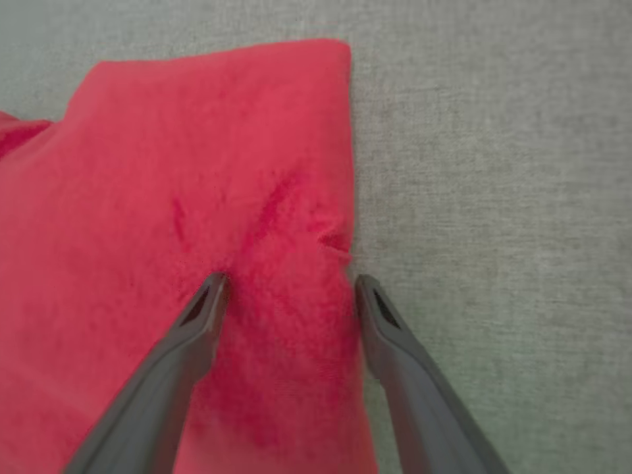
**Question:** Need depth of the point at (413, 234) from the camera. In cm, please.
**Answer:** roughly 10.2 cm

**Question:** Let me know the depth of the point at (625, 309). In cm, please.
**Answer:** roughly 8.4 cm

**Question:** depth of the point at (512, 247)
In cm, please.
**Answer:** roughly 9.4 cm

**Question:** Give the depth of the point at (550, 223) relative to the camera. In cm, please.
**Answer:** roughly 9.3 cm

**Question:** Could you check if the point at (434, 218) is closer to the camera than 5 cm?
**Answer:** no

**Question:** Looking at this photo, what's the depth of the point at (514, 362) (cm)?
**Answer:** roughly 8.9 cm

